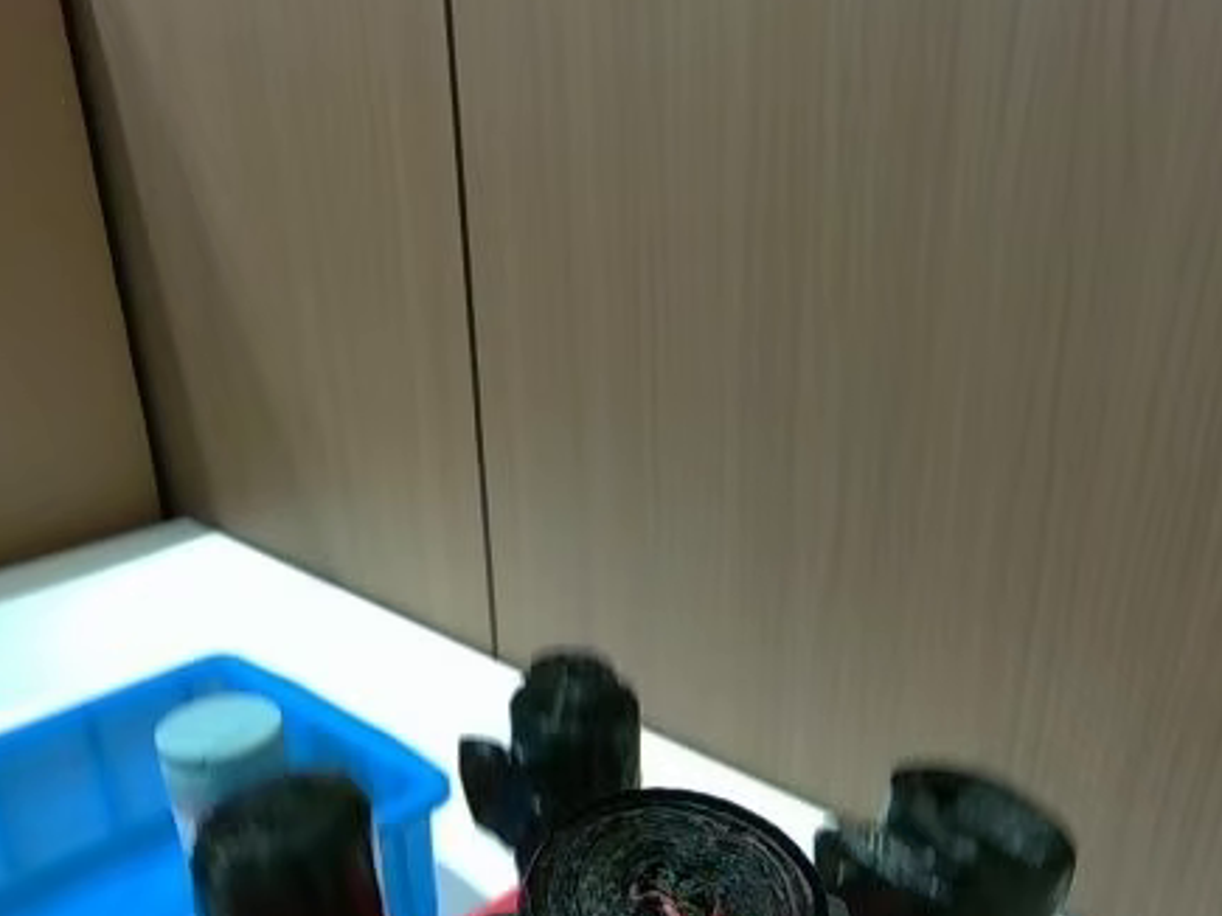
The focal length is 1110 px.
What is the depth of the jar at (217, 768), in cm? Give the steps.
Actual span ≈ 4.5 cm
Edge pixels: (167, 782), (284, 751)
Span in the image = √((284 − 167)² + (782 − 751)²) = 121 px
Distance from the camera = focal length × actual span ÷ span in the image = 1110 × 4.5 ÷ 121 = 41.3 cm
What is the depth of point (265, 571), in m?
0.806
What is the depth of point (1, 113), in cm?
76.1
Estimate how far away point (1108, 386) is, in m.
0.384
